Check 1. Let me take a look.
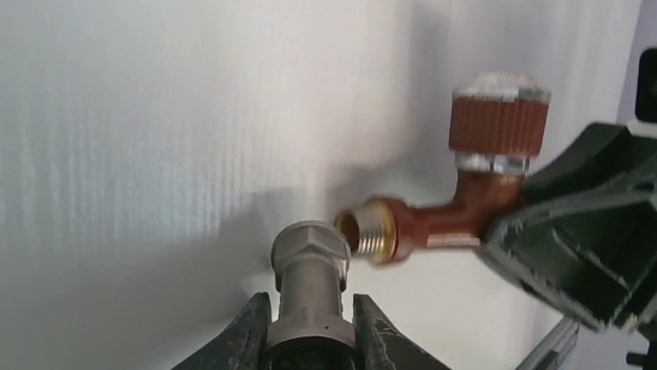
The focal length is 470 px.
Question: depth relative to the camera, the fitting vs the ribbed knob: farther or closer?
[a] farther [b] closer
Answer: b

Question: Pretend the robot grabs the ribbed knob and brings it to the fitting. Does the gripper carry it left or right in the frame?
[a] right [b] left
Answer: b

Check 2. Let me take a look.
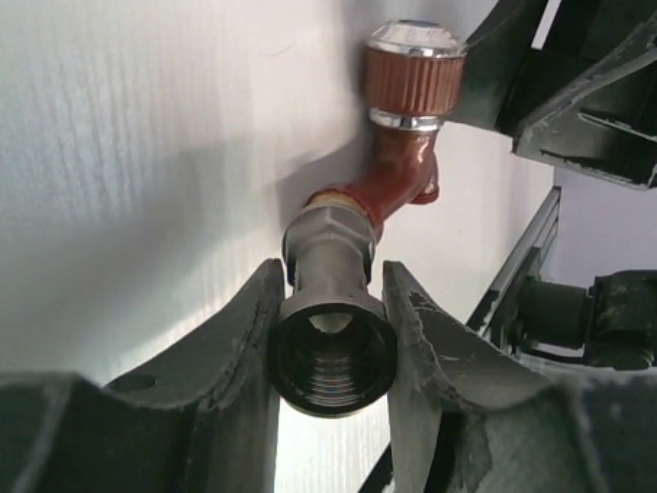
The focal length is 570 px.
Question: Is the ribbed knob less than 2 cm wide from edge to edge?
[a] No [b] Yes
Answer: a

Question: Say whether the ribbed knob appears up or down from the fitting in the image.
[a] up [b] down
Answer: a

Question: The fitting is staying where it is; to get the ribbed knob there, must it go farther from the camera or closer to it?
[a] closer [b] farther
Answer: a

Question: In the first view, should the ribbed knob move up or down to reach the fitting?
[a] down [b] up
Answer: a

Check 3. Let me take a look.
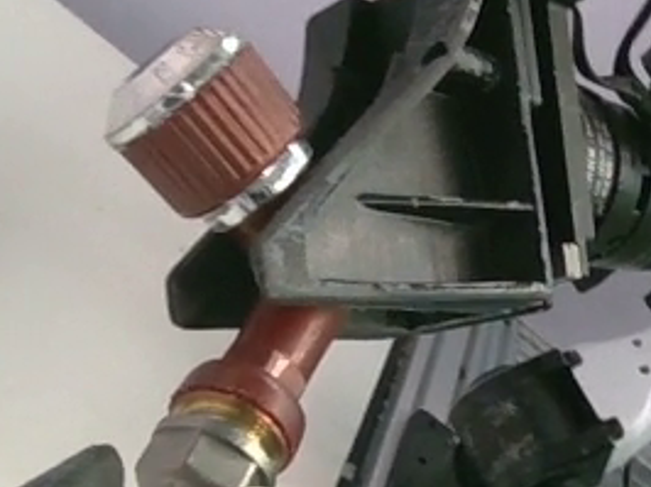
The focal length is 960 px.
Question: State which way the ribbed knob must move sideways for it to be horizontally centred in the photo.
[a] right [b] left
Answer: a

